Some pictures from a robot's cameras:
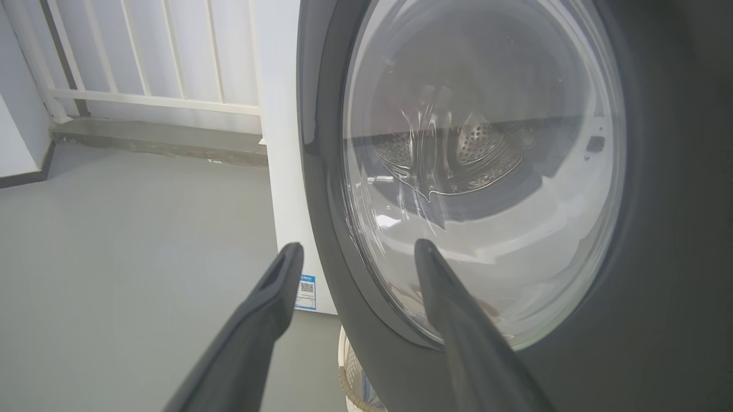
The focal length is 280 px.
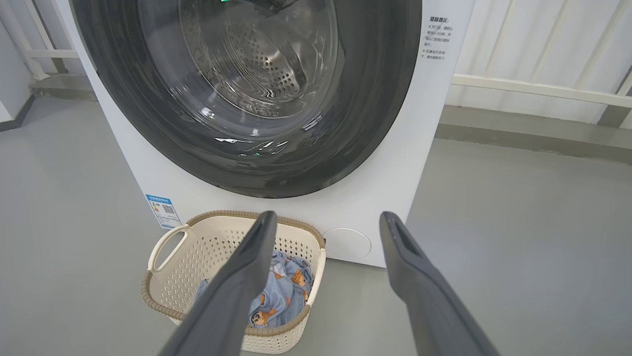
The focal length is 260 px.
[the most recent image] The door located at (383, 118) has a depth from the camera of 324mm.
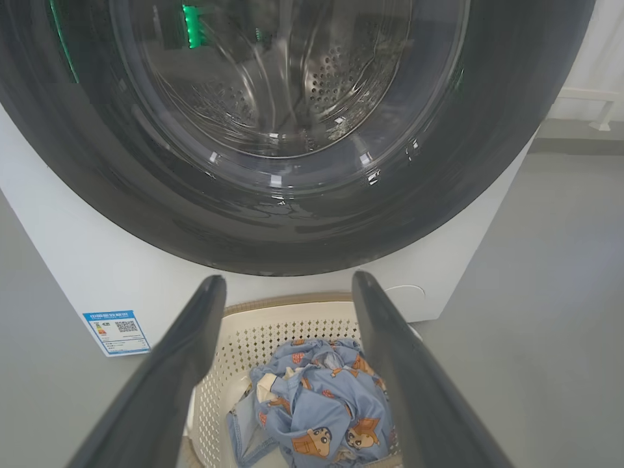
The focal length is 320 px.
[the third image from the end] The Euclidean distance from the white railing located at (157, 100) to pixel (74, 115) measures 450mm.
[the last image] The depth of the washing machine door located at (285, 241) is 360mm.
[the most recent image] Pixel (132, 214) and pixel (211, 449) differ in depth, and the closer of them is pixel (132, 214).
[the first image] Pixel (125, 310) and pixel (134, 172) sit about 726mm from each other.
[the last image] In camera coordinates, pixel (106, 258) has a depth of 362mm.
